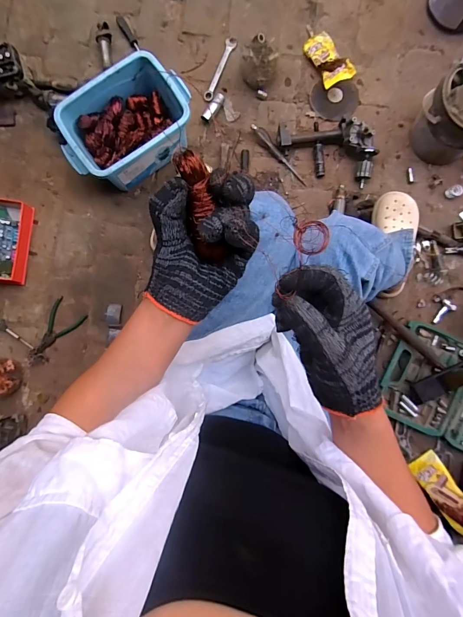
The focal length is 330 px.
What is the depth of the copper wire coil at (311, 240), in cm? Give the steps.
Edge pixels: (293, 238), (329, 238)
Physical span parallel to the image plane ≈ 3.6 cm
Apparent span = 329 - 293 = 36 px
Depth = focal length · physical span / apparent span = 330 · 3.6 / 36 = 33.0 cm
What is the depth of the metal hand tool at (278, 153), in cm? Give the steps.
Edge pixels: (256, 125), (301, 184)
Physical span parallel to the image plane ≈ 19.1 cm
Apparent span = √((301 - 256)² + (184 - 125)²) = 74 px
Depth = focal length · physical span / apparent span = 330 · 19.1 / 74 = 85.2 cm
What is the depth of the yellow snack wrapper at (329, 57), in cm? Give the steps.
Edge pixels: (313, 34), (341, 82)
Physical span parallel to the image plane ≈ 13.9 cm
Apparent span = √((341 - 313)² + (82 - 34)²) = 56 px
Depth = focal length · physical span / apparent span = 330 · 13.9 / 56 = 81.9 cm
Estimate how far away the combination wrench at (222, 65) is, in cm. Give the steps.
Edge pixels: (233, 38), (207, 102)
Physical span parallel to the image plane ≈ 17.9 cm
Apparent span = √((233 - 207)² + (102 - 38)²) = 69 px
Depth = focal length · physical span / apparent span = 330 · 17.9 / 69 = 85.6 cm
